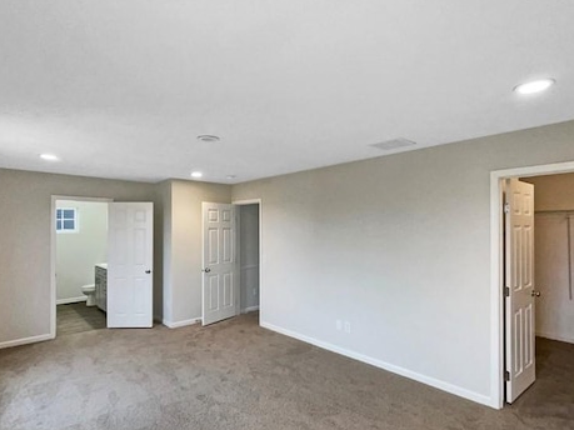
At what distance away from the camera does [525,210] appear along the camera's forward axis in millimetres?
3419

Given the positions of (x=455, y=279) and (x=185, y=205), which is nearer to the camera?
(x=455, y=279)

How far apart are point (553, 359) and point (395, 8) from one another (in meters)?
4.76

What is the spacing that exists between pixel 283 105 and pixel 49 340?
16.1 feet

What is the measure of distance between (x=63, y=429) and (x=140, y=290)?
2.85 m

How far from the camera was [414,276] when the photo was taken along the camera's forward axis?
3.54 m

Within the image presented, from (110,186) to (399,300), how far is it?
188 inches

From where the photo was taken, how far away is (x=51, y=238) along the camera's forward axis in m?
4.84

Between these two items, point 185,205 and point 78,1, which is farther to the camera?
point 185,205

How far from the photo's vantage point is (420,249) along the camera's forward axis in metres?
3.50

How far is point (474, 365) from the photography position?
3.10 metres

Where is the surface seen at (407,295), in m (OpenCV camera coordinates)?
(1.31, 0.88, 3.61)

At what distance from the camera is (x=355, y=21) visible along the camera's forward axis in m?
1.31

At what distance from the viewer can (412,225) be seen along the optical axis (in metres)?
3.58

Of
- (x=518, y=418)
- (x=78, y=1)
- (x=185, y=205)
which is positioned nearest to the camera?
(x=78, y=1)

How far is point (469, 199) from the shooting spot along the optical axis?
10.4 ft

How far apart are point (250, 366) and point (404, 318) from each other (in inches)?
72.0

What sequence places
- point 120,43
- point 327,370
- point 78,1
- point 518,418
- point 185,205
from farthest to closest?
1. point 185,205
2. point 327,370
3. point 518,418
4. point 120,43
5. point 78,1

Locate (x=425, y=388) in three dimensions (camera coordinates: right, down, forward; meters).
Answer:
(1.40, 1.74, 3.34)

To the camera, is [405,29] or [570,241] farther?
[570,241]

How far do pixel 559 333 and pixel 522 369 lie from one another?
2.27 m

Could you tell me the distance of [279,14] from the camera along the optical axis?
49.4 inches

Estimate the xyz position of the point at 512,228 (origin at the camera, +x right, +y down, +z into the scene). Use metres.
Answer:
(2.08, 0.12, 3.06)
